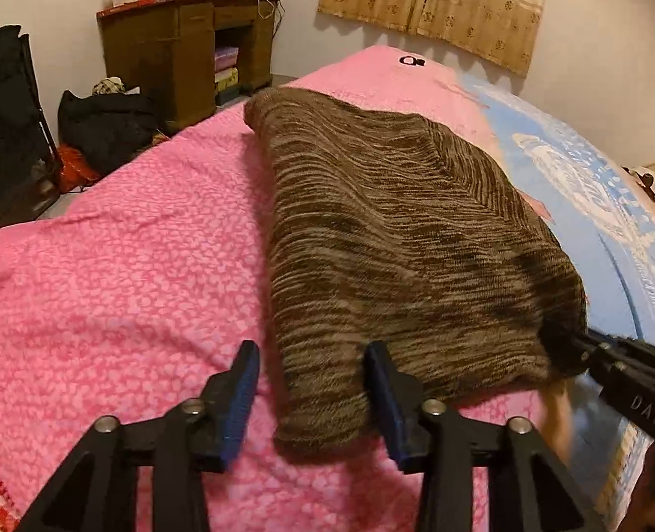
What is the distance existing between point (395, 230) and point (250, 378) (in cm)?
9.5

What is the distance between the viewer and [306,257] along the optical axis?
0.353 ft

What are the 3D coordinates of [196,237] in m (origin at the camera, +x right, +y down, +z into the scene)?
(-0.069, -0.016, 0.150)

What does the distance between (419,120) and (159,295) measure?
22.8 cm

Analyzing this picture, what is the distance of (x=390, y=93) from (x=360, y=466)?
43.9 cm

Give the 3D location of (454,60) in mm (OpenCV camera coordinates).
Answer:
(908, -1433, 1613)

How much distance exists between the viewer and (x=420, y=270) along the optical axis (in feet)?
0.44

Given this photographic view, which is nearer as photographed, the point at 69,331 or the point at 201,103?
the point at 69,331

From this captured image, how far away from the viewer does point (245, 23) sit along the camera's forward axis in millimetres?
1339

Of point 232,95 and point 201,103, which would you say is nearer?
point 201,103

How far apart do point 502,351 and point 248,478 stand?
126 mm

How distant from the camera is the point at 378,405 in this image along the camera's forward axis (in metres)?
0.09

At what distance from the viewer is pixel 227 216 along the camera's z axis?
0.16 metres

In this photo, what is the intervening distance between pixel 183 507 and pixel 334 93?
0.39 m

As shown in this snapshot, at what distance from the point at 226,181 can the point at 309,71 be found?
7.400ft

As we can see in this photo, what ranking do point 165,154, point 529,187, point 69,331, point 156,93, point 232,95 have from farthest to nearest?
point 232,95 > point 156,93 > point 529,187 > point 165,154 > point 69,331

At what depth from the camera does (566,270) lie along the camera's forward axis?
13.3 centimetres

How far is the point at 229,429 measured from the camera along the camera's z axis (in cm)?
7.1

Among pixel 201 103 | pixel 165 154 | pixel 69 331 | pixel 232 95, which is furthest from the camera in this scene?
pixel 232 95

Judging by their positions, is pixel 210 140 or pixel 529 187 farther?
pixel 529 187

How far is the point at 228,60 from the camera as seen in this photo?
144.8cm

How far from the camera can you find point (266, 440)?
9.7cm

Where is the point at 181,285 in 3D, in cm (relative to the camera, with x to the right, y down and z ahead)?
(-6.9, 0.9, 13.0)
